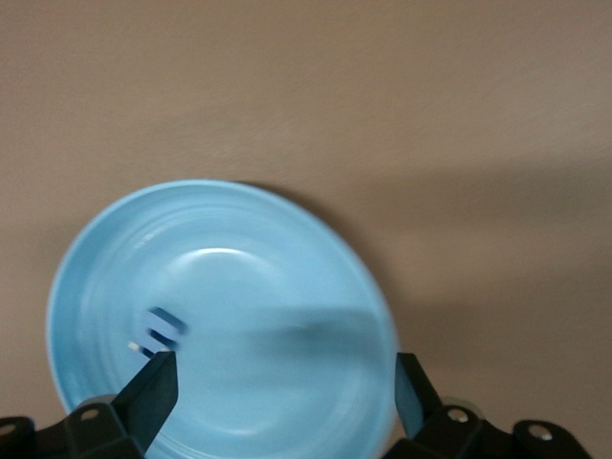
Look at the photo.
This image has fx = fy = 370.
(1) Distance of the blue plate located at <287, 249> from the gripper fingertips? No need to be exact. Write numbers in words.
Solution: sixty-six millimetres
